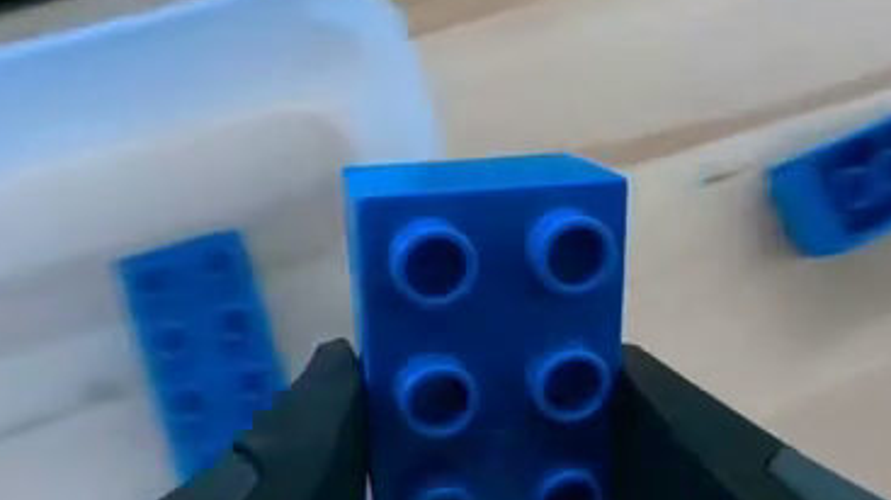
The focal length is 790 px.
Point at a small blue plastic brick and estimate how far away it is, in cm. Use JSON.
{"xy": [853, 188], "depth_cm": 24.4}
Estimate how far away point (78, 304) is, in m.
0.22
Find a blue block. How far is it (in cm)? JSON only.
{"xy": [190, 282], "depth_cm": 20.7}
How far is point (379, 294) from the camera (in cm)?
8.8
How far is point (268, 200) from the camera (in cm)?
23.2
